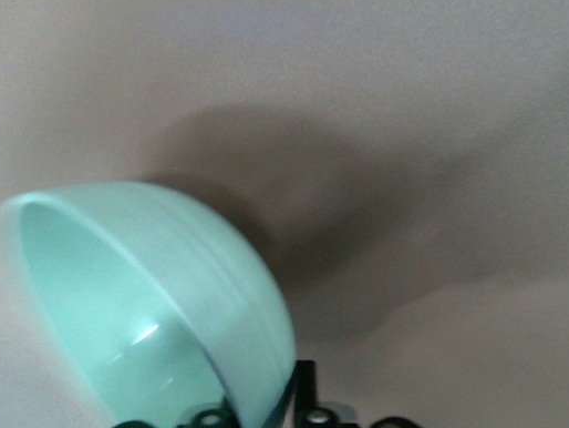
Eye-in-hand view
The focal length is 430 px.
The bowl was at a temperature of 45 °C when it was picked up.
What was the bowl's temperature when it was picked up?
45 °C
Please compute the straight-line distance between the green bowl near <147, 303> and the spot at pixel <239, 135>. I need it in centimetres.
9 centimeters
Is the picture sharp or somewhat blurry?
Somewhat blurry
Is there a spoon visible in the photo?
No, there isn't.
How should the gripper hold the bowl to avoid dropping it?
Keep a firm, steady pinch on the bowl's wall and move it slowly.
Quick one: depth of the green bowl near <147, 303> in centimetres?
21 centimeters
